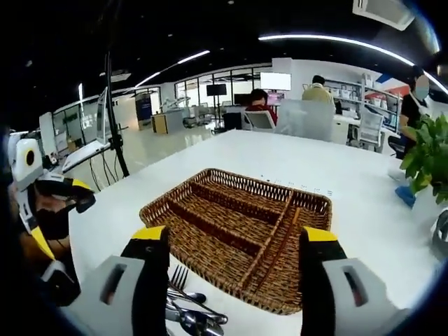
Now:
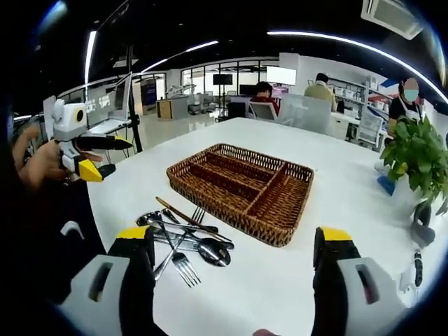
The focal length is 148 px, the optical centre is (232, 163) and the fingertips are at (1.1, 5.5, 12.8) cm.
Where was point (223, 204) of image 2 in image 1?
[209, 273]
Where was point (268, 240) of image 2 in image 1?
[273, 311]
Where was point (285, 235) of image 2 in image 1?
[297, 311]
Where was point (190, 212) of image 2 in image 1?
[170, 271]
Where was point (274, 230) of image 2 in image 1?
[280, 309]
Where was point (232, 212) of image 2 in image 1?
[222, 284]
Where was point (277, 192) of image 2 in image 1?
[285, 236]
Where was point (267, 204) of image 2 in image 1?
[271, 257]
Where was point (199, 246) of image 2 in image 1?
[182, 317]
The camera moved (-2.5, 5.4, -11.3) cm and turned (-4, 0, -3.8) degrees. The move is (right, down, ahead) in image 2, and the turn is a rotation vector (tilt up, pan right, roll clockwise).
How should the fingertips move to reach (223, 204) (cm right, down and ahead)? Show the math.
In image 1: (209, 273)
Lens distortion: too large to triangulate
Estimated depth ≈ 27.7 cm
Right of the camera ≈ -1.6 cm
Down from the camera ≈ 8.0 cm
Offset = (right, down, depth) − fingertips = (-1.6, 8.0, 27.7) − (1.1, 5.5, 12.8) = (-2.7, 2.5, 14.9) cm
Between the fingers? no
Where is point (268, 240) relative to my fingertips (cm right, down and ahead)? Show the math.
In image 1: (273, 311)
Lens distortion: too large to triangulate
Estimated depth ≈ 24.3 cm
Right of the camera ≈ 6.8 cm
Down from the camera ≈ 14.5 cm
Offset = (right, down, depth) − fingertips = (6.8, 14.5, 24.3) − (1.1, 5.5, 12.8) = (5.7, 9.0, 11.5) cm
Between the fingers? no
